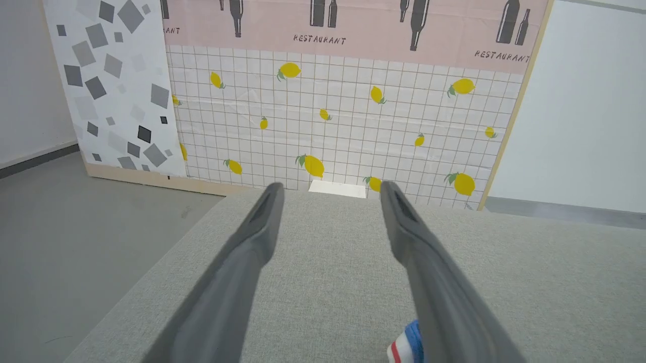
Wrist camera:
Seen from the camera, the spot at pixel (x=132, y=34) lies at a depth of 0.89 meters.
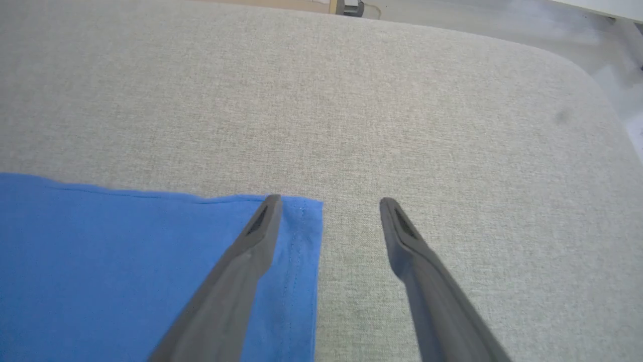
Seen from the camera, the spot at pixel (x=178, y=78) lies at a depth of 0.20 meters.
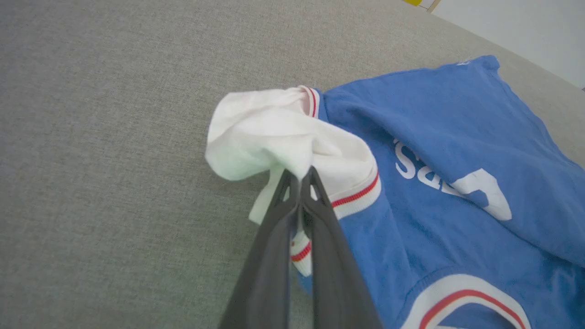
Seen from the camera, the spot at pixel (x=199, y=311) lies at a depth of 0.12 meters.
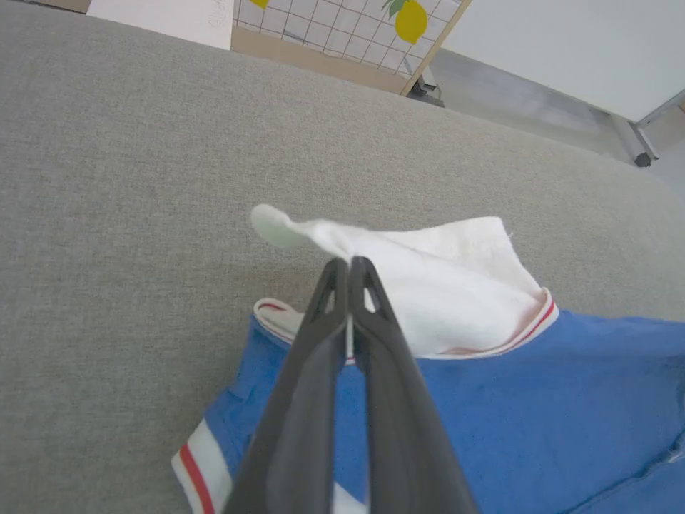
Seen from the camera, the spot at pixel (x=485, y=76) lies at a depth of 1.15 meters.
